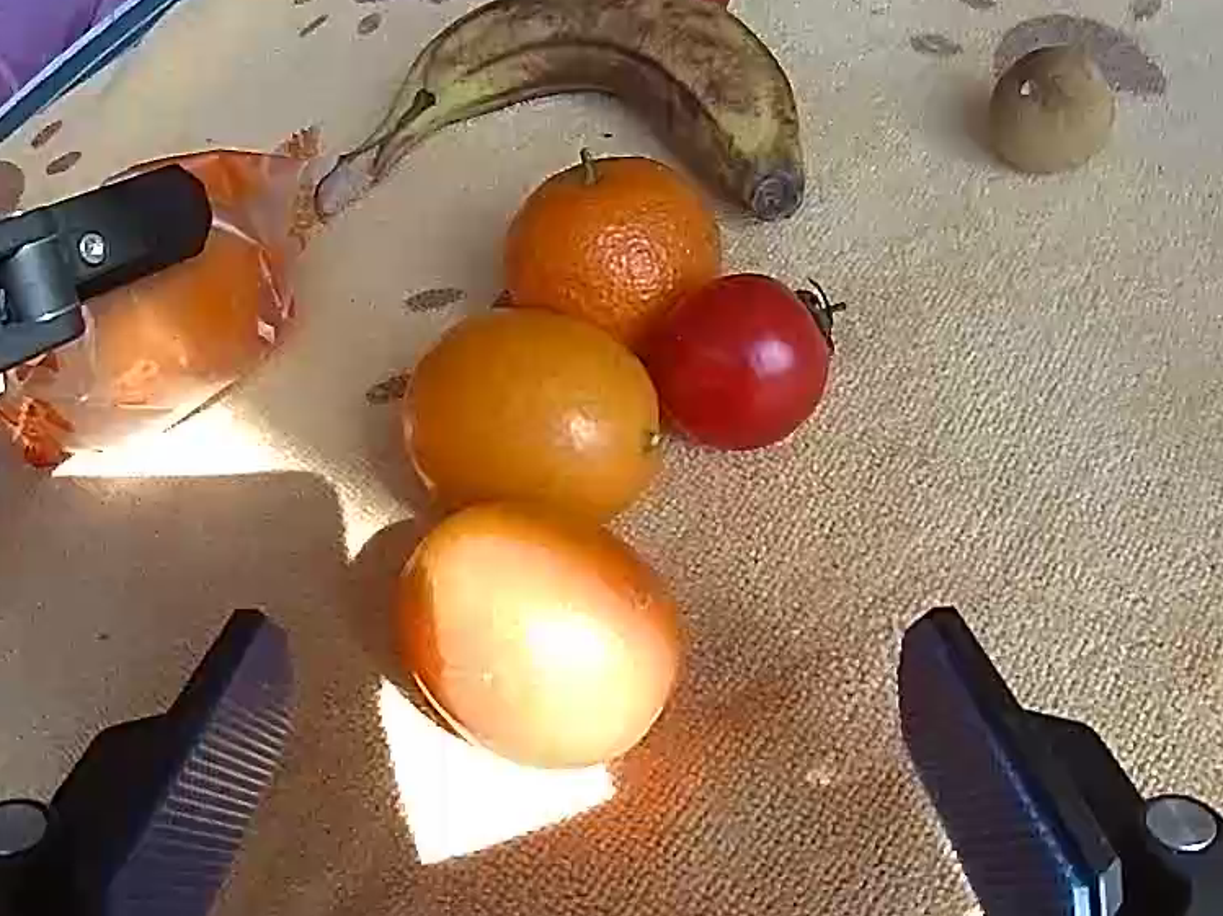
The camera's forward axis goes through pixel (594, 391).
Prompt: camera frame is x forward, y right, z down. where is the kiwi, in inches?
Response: (7.2, 3.8, -2.1)

